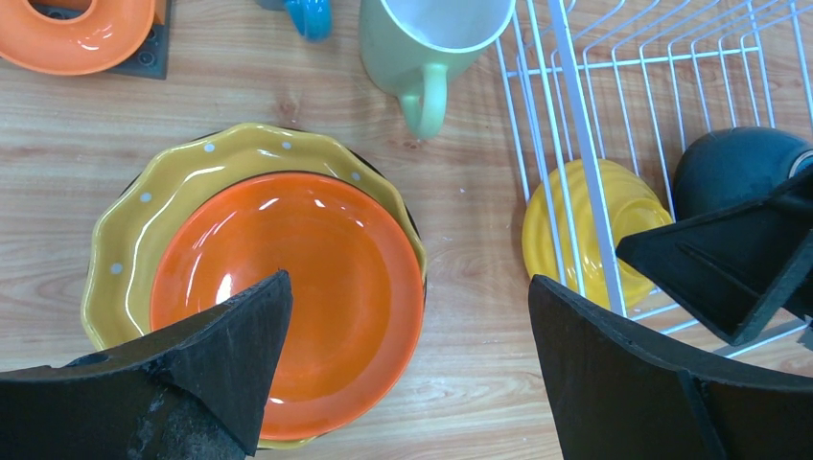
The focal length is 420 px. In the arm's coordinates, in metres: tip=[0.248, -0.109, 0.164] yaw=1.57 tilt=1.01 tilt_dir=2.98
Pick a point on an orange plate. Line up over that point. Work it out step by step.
Orange plate: pixel (297, 222)
Going straight down, the gripper lands at: (362, 277)
Offset right in the image ~ -0.040 m
Offset up in the image ~ 0.032 m
Image right, in the arm's axes = (cos(yaw), sin(yaw)) = (cos(1.57), sin(1.57)) = (0.001, 1.000)
Image up, in the arm's axes = (-sin(yaw), cos(yaw)) = (-1.000, 0.001)
Move = offset right * image right + offset up * image up = -0.040 * (0.001, 1.000) + 0.032 * (-1.000, 0.001) = (-0.032, -0.040) m
Goal = tip + move = (0.248, -0.109) + (-0.032, -0.040) = (0.216, -0.149) m
Length of the move = sqrt((-0.032)**2 + (-0.040)**2) = 0.051 m
Lined up before moving (within 0.02 m)? 0.051 >= 0.02, so no
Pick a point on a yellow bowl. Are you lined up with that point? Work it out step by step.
Yellow bowl: pixel (636, 213)
Going straight down, the gripper lands at: (362, 277)
Offset right in the image ~ 0.177 m
Offset up in the image ~ 0.045 m
Image right, in the arm's axes = (cos(yaw), sin(yaw)) = (cos(1.57), sin(1.57)) = (0.001, 1.000)
Image up, in the arm's axes = (-sin(yaw), cos(yaw)) = (-1.000, 0.001)
Move = offset right * image right + offset up * image up = 0.177 * (0.001, 1.000) + 0.045 * (-1.000, 0.001) = (-0.045, 0.177) m
Goal = tip + move = (0.248, -0.109) + (-0.045, 0.177) = (0.203, 0.068) m
Length of the move = sqrt((-0.045)**2 + 0.177**2) = 0.183 m
Lined up (within 0.02 m)? 0.183 >= 0.02, so no
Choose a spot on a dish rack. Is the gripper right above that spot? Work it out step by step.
Dish rack: pixel (634, 74)
Going straight down, the gripper lands at: (362, 277)
Offset right in the image ~ 0.249 m
Offset up in the image ~ 0.187 m
Image right, in the arm's axes = (cos(yaw), sin(yaw)) = (cos(1.57), sin(1.57)) = (0.001, 1.000)
Image up, in the arm's axes = (-sin(yaw), cos(yaw)) = (-1.000, 0.001)
Move = offset right * image right + offset up * image up = 0.249 * (0.001, 1.000) + 0.187 * (-1.000, 0.001) = (-0.187, 0.249) m
Goal = tip + move = (0.248, -0.109) + (-0.187, 0.249) = (0.061, 0.140) m
Length of the move = sqrt((-0.187)**2 + 0.249**2) = 0.311 m
Lined up (within 0.02 m)? 0.311 >= 0.02, so no
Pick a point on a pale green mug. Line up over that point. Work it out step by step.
Pale green mug: pixel (432, 26)
Going straight down, the gripper lands at: (362, 277)
Offset right in the image ~ 0.049 m
Offset up in the image ~ 0.184 m
Image right, in the arm's axes = (cos(yaw), sin(yaw)) = (cos(1.57), sin(1.57)) = (0.001, 1.000)
Image up, in the arm's axes = (-sin(yaw), cos(yaw)) = (-1.000, 0.001)
Move = offset right * image right + offset up * image up = 0.049 * (0.001, 1.000) + 0.184 * (-1.000, 0.001) = (-0.184, 0.049) m
Goal = tip + move = (0.248, -0.109) + (-0.184, 0.049) = (0.064, -0.060) m
Length of the move = sqrt((-0.184)**2 + 0.049**2) = 0.190 m
Lined up before moving (within 0.02 m)? 0.190 >= 0.02, so no
